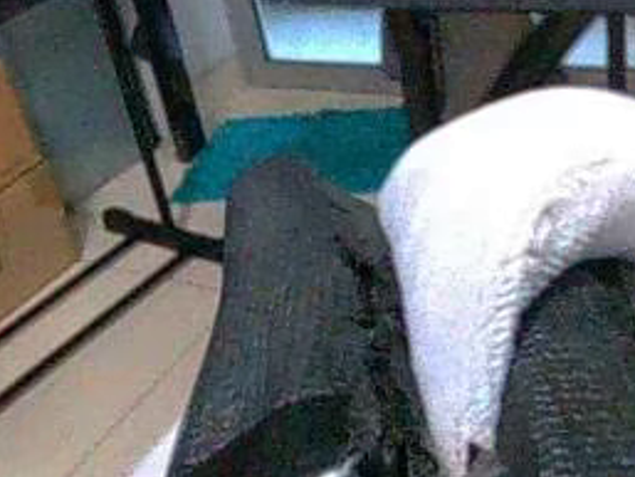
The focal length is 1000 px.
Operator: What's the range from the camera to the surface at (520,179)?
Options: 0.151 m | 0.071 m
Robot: 0.071 m
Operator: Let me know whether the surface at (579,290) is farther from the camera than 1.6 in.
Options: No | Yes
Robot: Yes
